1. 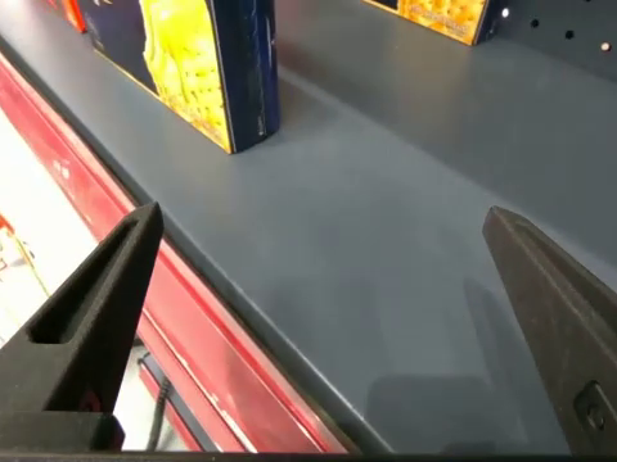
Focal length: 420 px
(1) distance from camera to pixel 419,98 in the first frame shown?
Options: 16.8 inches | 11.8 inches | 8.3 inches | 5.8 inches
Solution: 11.8 inches
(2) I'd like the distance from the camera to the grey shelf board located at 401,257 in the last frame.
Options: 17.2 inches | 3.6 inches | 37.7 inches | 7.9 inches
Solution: 7.9 inches
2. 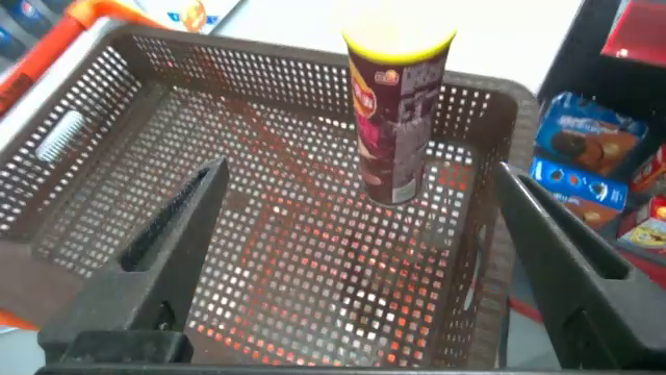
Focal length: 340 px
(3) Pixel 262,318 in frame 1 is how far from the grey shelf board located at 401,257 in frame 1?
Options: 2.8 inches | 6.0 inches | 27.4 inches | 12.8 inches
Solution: 2.8 inches
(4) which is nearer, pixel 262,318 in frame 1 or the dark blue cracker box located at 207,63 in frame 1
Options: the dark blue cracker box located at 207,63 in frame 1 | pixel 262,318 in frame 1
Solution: pixel 262,318 in frame 1
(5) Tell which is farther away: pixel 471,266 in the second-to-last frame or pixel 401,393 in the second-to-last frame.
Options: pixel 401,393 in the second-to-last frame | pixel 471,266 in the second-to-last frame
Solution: pixel 471,266 in the second-to-last frame
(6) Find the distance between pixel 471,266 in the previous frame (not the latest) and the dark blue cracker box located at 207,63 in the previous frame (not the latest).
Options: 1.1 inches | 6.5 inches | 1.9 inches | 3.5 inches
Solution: 6.5 inches
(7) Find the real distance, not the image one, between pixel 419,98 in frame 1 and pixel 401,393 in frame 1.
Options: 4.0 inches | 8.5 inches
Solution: 8.5 inches
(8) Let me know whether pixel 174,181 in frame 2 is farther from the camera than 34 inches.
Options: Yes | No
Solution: No
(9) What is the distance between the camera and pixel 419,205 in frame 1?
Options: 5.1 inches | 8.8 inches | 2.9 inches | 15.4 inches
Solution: 8.8 inches
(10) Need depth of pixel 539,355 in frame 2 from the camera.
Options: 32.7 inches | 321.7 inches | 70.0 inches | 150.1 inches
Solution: 32.7 inches
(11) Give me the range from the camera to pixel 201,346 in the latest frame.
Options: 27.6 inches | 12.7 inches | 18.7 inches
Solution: 12.7 inches
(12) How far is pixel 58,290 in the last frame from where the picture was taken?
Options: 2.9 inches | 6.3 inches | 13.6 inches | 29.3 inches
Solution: 13.6 inches
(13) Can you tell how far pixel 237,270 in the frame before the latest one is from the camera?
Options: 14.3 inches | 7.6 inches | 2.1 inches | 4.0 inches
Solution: 7.6 inches
